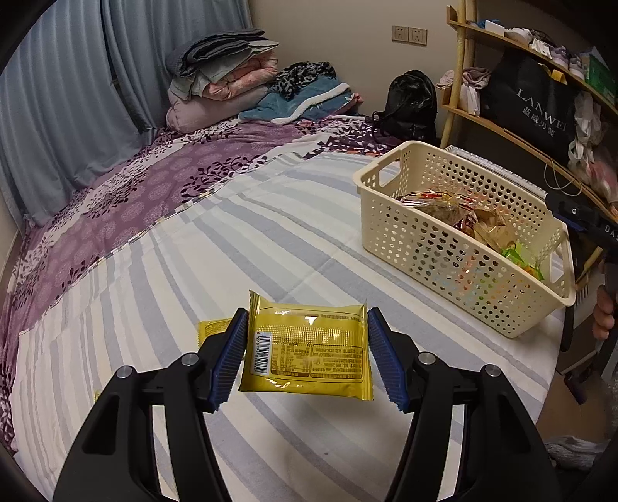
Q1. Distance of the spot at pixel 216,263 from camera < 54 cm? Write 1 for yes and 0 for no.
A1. 1

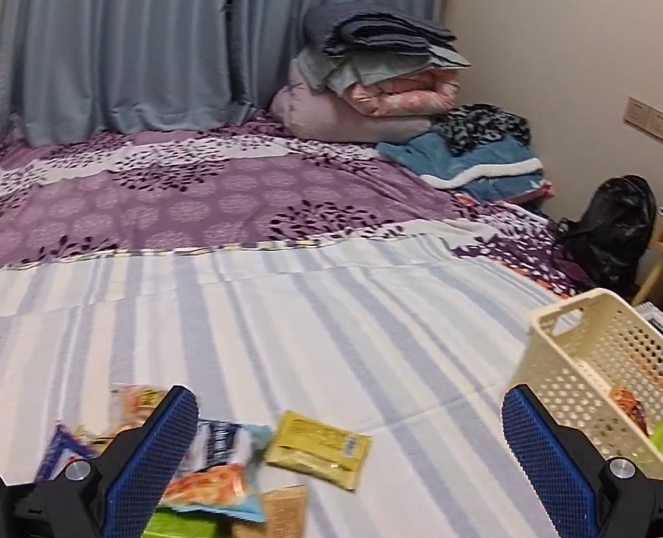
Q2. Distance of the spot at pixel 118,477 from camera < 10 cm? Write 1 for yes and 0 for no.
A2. 1

